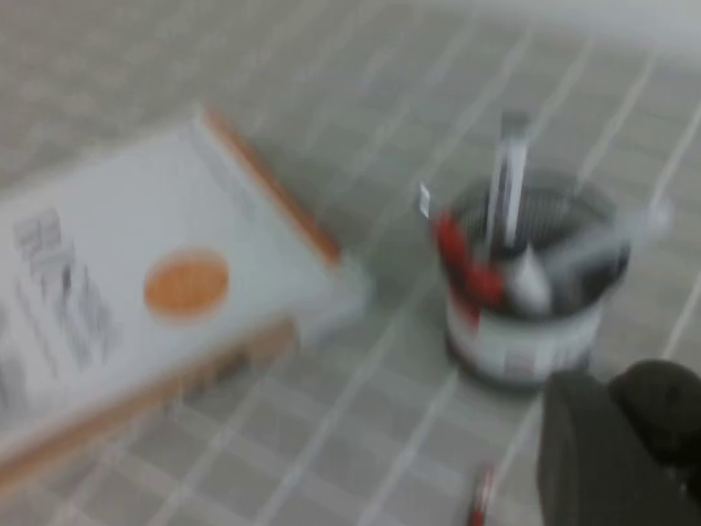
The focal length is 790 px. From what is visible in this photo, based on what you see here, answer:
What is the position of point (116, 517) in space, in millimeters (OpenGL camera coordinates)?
(-128, -139, -431)

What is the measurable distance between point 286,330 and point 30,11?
18.06 inches

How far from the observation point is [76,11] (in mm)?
740

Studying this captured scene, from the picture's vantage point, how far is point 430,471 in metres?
0.430

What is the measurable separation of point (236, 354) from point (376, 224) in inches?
5.40

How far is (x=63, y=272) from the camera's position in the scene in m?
0.507

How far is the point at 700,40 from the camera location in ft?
2.000

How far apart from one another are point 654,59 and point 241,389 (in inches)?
16.30

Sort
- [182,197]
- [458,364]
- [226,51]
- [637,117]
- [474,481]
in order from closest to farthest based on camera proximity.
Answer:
[474,481] < [458,364] < [182,197] < [637,117] < [226,51]

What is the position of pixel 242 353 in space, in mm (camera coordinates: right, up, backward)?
(-65, -55, -479)

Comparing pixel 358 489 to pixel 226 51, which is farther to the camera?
pixel 226 51

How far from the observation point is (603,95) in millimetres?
613

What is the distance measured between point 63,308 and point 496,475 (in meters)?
0.278

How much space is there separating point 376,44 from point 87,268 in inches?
12.13

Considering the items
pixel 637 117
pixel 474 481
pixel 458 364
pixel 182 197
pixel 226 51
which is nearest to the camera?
pixel 474 481

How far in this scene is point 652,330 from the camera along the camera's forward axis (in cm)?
47.3

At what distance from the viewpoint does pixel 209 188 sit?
525mm

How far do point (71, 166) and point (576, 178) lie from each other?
0.374 metres

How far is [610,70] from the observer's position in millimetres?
631

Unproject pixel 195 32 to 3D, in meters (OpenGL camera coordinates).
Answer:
(-0.134, 0.200, -0.699)

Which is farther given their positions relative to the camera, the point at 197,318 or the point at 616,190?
the point at 616,190

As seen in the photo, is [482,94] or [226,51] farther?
[226,51]

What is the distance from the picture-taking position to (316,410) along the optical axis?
460 mm
